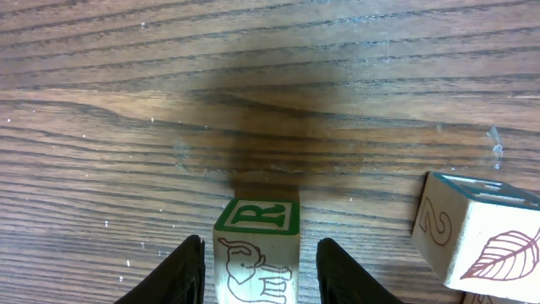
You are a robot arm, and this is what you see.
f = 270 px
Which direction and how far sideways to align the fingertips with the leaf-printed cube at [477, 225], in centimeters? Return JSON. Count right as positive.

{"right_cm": 6}

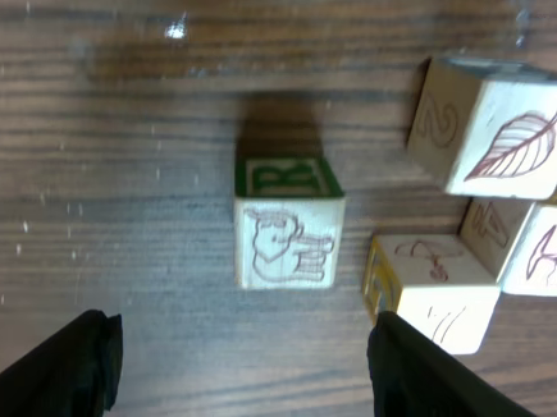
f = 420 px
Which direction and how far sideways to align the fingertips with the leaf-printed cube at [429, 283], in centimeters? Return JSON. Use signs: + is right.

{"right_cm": 6}

